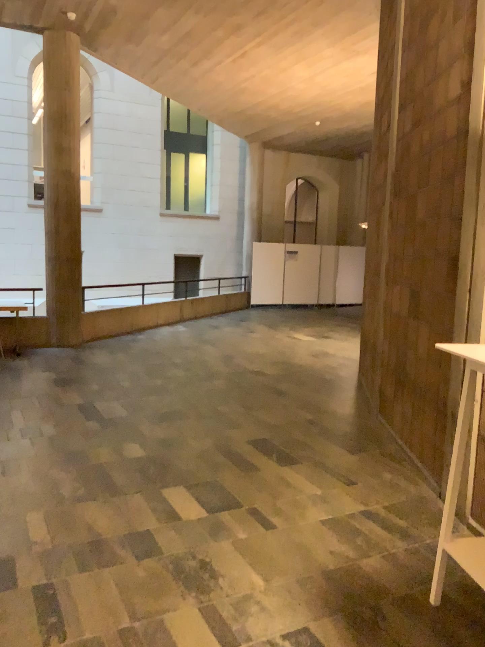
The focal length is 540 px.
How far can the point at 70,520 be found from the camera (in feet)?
10.1

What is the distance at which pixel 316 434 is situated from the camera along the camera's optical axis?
4.66m

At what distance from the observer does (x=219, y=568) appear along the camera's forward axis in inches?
105

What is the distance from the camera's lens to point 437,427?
3529 mm

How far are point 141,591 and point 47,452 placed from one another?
6.36ft

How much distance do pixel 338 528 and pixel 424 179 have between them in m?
2.55

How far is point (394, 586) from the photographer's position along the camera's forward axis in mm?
2562

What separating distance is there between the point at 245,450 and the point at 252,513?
3.36 ft

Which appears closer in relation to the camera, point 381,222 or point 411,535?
point 411,535

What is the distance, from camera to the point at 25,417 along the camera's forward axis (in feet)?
16.1

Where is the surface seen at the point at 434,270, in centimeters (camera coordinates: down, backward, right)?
(-35, -374, 132)

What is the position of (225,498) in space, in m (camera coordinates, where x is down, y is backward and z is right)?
(1.12, -3.44, -0.12)

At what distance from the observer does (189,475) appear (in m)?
3.77

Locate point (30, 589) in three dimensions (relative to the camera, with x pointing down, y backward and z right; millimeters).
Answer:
(1209, -2447, -965)

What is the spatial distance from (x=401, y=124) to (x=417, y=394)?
2.29 meters

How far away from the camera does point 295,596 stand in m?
2.46

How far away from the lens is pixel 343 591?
2.51 meters

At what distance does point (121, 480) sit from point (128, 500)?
313mm

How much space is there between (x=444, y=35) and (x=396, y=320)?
2.17m
